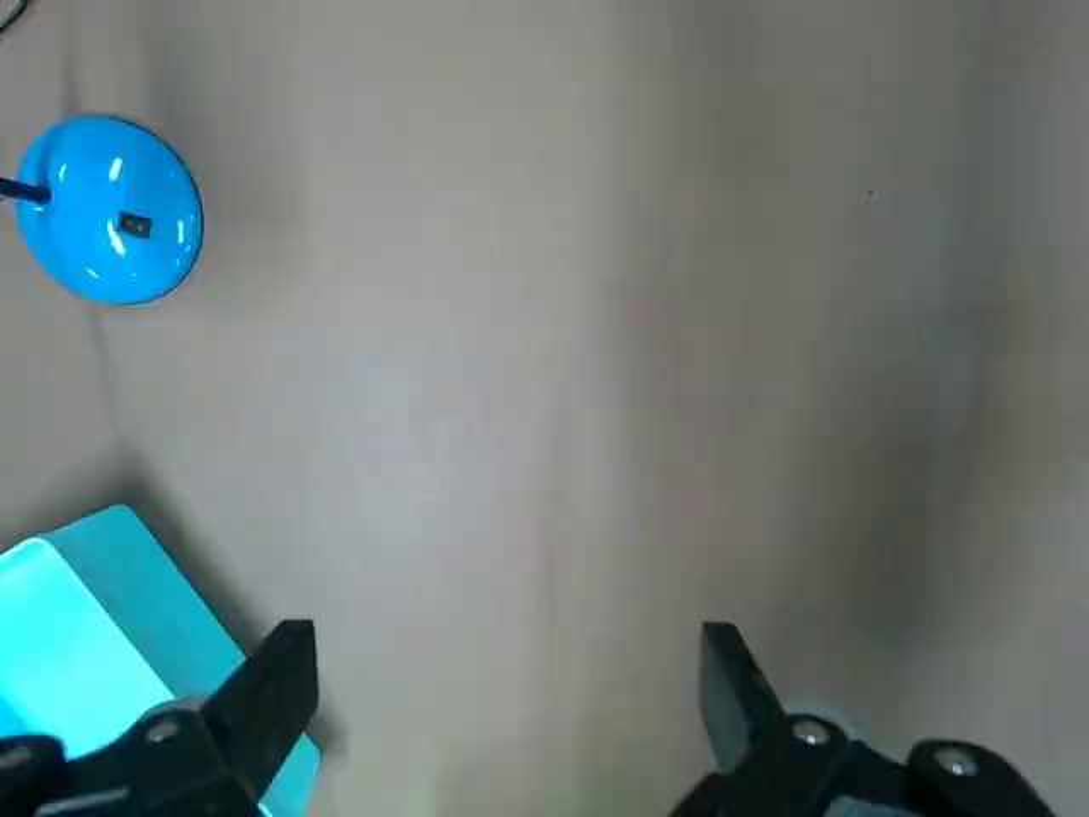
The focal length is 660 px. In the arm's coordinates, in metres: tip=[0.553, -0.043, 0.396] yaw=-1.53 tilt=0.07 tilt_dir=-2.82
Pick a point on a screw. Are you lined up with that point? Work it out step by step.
Screw: at (950, 758)
Spot straight below the gripper: (536, 385)
Offset right in the image ≈ 0.064 m
Offset up in the image ≈ 0.016 m (measured parallel to the ground, though from here the point appears below the landing spot)
Image right, in the arm's axes = (cos(yaw), sin(yaw)) = (cos(-1.53), sin(-1.53)) = (0.041, -0.999)
Image up, in the arm's axes = (-sin(yaw), cos(yaw)) = (0.999, 0.041)
Move = offset right × image right + offset up × image up = 0.064 × (0.041, -0.999) + 0.016 × (0.999, 0.041) = (0.019, -0.063) m
Goal = tip + move = (0.553, -0.043) + (0.019, -0.063) = (0.572, -0.106) m
Distance to move = √(0.019² + (-0.063)²) = 0.066 m
Lined up (within 0.02 m)? 0.066 ≥ 0.02, so no
